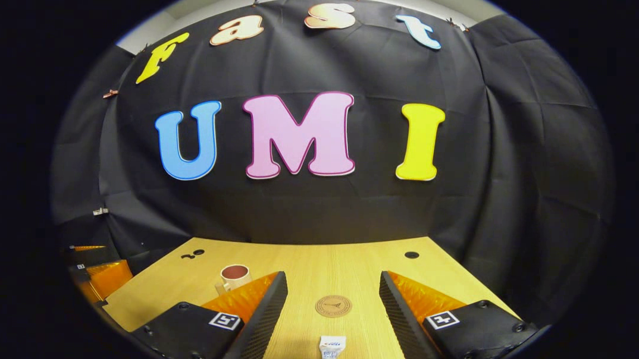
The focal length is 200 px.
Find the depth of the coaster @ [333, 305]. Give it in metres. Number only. 0.380
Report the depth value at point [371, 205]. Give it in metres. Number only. 0.666
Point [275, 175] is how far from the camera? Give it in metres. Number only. 0.625
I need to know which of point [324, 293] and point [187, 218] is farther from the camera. point [187, 218]
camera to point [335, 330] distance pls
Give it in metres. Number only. 0.288
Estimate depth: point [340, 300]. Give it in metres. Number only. 0.399
